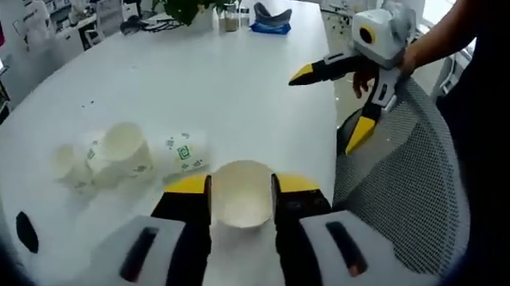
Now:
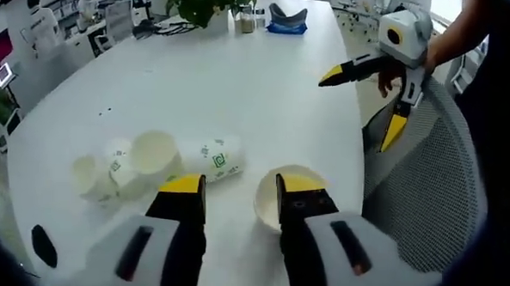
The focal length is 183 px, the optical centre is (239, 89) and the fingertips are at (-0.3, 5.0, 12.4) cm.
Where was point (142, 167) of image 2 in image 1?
[112, 156]
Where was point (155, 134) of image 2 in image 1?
[126, 125]
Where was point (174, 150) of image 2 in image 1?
[141, 140]
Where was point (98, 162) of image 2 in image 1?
[76, 151]
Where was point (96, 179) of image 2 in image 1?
[73, 167]
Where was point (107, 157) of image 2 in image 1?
[84, 147]
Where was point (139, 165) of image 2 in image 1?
[110, 153]
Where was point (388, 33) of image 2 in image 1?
[360, 32]
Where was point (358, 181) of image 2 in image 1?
[329, 182]
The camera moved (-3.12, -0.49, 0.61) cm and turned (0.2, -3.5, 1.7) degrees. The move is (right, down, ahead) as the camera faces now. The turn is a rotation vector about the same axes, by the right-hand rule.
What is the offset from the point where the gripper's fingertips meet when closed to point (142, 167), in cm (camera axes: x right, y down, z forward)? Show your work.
In image 1: (112, 156)
Lens distortion: too large to triangulate
Estimated depth ≈ 18.7 cm
Right of the camera ≈ -12.0 cm
Down from the camera ≈ 9.6 cm
From the fingertips = (right, down, depth) - fingertips = (-12.0, 9.6, 18.7) - (-0.3, 5.0, 12.4) = (-11.7, 4.6, 6.3) cm
Between the fingers? no
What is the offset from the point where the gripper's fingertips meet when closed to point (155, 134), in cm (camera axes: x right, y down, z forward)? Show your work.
In image 1: (126, 125)
Lens distortion: too large to triangulate
Estimated depth ≈ 23.1 cm
Right of the camera ≈ -11.8 cm
Down from the camera ≈ 6.2 cm
From the fingertips = (right, down, depth) - fingertips = (-11.8, 6.2, 23.1) - (-0.3, 5.0, 12.4) = (-11.5, 1.2, 10.7) cm
Between the fingers? no
